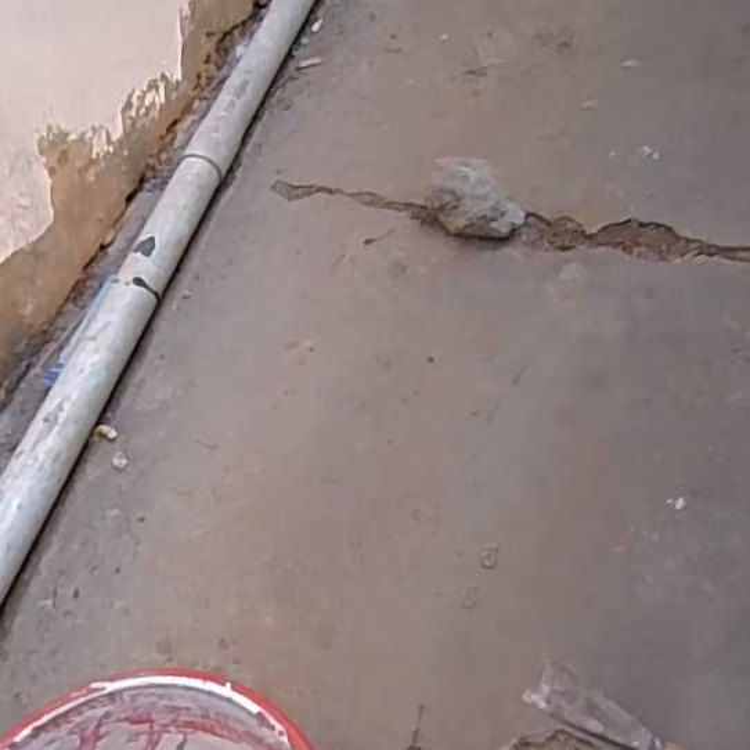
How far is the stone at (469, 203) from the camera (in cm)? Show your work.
Edge pixels: (429, 209), (523, 209)
Real span: about 10.2 cm
Span in the image = 523 - 429 = 94 px
Focal length: about 770 px
Depth = focal length * real span / span in the image = 770 * 10.2 / 94 = 83.6 cm
